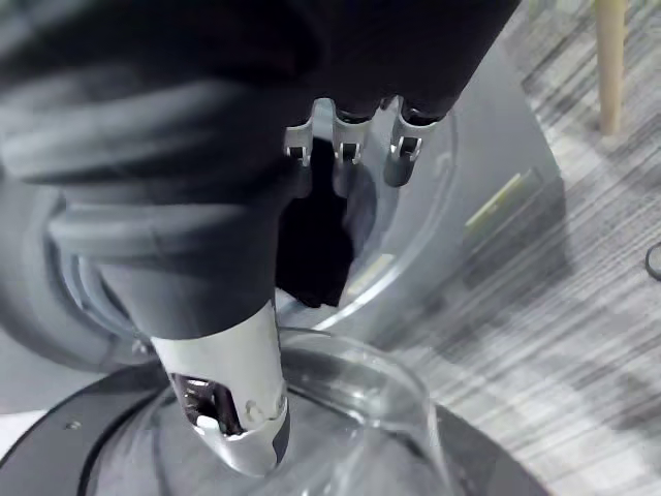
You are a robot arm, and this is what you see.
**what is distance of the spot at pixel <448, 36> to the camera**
62 millimeters

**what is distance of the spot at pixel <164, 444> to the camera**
175 millimeters

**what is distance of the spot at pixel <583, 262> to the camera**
514 millimeters

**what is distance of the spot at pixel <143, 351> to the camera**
351 millimeters

